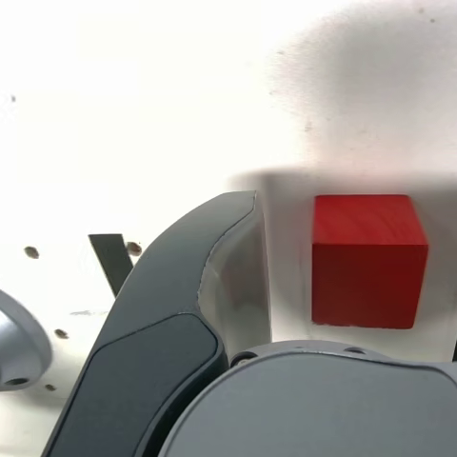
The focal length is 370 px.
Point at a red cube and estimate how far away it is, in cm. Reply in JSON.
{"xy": [369, 249], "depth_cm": 12.9}
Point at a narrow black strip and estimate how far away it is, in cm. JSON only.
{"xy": [109, 247], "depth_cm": 19.8}
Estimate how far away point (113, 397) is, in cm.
6.2
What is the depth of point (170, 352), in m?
0.068
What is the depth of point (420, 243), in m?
0.126
